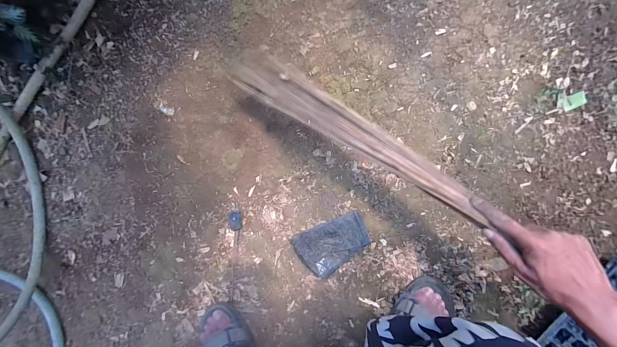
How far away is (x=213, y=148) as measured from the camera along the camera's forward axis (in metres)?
0.625

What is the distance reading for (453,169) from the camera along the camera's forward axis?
57.2 cm

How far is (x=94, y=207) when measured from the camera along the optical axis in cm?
66.3

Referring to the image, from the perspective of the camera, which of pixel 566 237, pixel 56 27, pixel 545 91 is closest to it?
pixel 566 237

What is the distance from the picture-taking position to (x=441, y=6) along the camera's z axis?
552 millimetres

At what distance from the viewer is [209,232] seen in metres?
0.638

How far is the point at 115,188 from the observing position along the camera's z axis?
2.144 ft

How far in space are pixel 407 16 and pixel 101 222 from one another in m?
0.800

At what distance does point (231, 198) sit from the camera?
0.629 meters

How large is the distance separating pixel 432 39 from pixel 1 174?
99.8 cm

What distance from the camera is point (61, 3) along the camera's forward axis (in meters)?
0.616

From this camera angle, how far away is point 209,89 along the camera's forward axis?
616 millimetres

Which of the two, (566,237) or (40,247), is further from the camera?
(40,247)

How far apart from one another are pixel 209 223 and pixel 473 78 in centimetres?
62.0

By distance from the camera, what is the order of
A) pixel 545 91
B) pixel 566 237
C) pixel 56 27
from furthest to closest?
pixel 56 27 > pixel 545 91 > pixel 566 237

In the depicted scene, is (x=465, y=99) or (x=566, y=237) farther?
(x=465, y=99)

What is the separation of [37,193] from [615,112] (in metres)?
1.221

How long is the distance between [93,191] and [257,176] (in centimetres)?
38.5

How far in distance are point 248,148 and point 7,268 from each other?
2.157 ft

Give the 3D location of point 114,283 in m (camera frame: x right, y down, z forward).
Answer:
(-0.452, 0.257, 0.672)

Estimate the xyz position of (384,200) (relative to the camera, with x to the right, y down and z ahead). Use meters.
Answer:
(0.158, 0.057, 0.591)

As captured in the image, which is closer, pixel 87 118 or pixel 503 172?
pixel 503 172

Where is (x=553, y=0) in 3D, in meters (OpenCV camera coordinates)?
(0.454, -0.320, 0.527)
